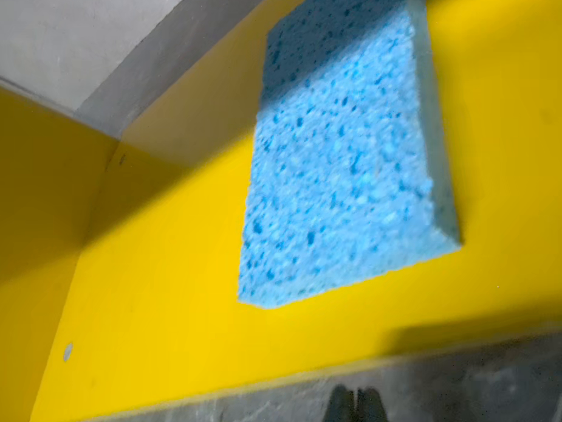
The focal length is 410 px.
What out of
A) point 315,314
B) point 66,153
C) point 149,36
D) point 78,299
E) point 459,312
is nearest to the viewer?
point 459,312

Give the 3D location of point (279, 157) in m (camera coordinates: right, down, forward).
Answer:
(0.000, -0.018, 0.149)

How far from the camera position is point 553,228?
0.08 metres

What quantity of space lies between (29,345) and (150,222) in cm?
11.3

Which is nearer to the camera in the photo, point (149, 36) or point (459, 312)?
point (459, 312)

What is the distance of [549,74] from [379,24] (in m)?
0.06

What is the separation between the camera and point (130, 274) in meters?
0.25

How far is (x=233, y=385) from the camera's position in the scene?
15.3 centimetres

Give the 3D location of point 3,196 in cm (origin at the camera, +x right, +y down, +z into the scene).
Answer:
(-17.6, -1.1, 30.7)

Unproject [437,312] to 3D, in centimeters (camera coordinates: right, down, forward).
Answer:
(4.0, 2.4, 10.1)

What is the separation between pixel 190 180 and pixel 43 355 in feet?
0.50

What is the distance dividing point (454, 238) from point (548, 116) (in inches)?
1.48

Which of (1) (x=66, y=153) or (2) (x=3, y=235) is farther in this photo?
(1) (x=66, y=153)

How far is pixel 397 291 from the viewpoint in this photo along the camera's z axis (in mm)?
112

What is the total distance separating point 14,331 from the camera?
29.1cm

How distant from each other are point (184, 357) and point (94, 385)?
3.11 inches

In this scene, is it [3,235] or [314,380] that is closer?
[314,380]

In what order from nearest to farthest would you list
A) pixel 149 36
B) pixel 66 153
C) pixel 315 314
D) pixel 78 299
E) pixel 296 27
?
pixel 315 314, pixel 296 27, pixel 78 299, pixel 66 153, pixel 149 36

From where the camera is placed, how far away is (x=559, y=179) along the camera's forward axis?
85 mm

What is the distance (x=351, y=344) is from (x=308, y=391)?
3.1 centimetres

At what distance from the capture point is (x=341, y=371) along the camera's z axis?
0.426 feet

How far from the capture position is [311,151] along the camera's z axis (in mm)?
136

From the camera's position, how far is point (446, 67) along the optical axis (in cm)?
12.1
